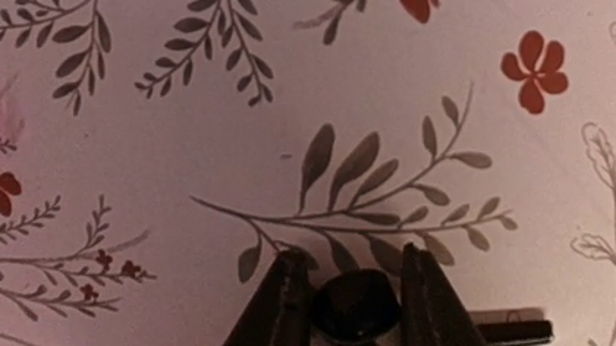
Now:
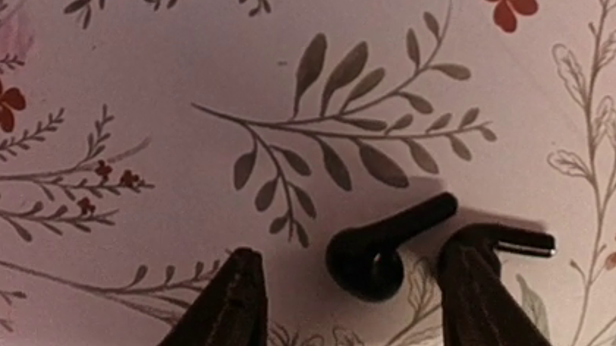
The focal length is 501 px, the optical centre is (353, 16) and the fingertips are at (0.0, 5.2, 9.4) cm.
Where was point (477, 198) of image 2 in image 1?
[494, 287]
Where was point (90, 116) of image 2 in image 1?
[87, 205]
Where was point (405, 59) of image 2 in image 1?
[420, 149]
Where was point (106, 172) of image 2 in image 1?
[107, 261]
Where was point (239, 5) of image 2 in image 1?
[238, 93]
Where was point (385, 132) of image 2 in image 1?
[397, 226]
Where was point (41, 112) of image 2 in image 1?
[38, 198]
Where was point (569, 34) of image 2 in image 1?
[601, 111]
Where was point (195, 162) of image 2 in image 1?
[198, 255]
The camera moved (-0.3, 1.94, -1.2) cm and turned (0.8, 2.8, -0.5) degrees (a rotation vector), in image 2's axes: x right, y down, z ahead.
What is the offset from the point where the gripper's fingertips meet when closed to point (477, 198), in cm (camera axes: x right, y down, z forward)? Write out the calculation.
In image 1: (494, 287)
Lens distortion: too large to triangulate
Estimated depth ≈ 11.1 cm
Right of the camera ≈ 2.9 cm
Down from the camera ≈ 4.3 cm
Offset = (right, down, depth) − fingertips = (2.9, 4.3, 11.1) − (0.0, 5.2, 9.4) = (2.9, -0.9, 1.7) cm
Between the fingers? no
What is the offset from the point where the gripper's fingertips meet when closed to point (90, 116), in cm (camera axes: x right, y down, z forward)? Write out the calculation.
In image 1: (87, 205)
Lens distortion: too large to triangulate
Estimated depth ≈ 10.2 cm
Right of the camera ≈ -6.0 cm
Down from the camera ≈ 2.3 cm
Offset = (right, down, depth) − fingertips = (-6.0, 2.3, 10.2) − (0.0, 5.2, 9.4) = (-6.0, -2.9, 0.8) cm
Between the fingers? no
